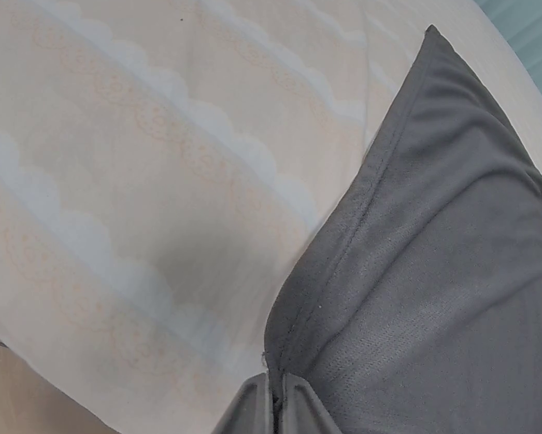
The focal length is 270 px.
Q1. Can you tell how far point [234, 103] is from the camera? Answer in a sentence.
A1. It's about 137 millimetres away.

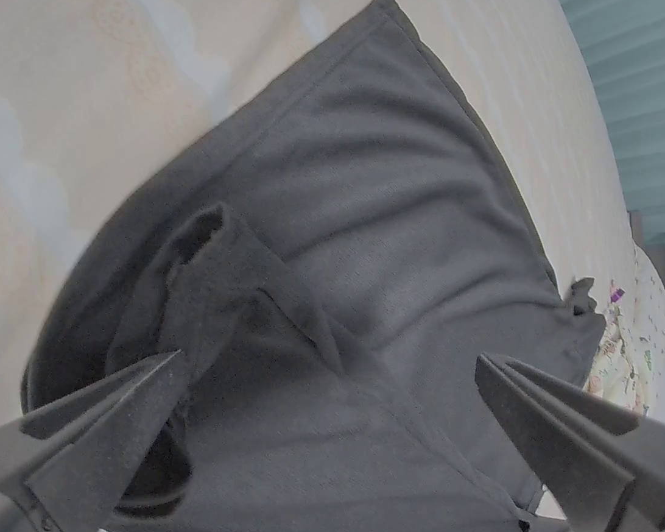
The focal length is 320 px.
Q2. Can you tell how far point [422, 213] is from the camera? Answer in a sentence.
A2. It's about 180 millimetres away.

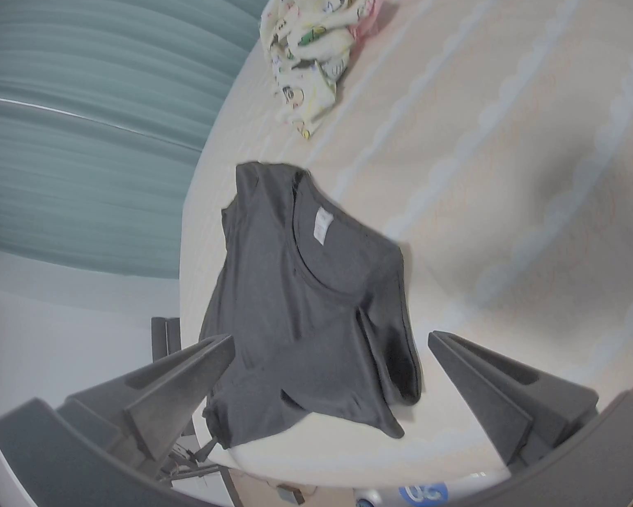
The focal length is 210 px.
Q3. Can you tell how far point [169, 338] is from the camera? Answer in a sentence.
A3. It's about 1939 millimetres away.

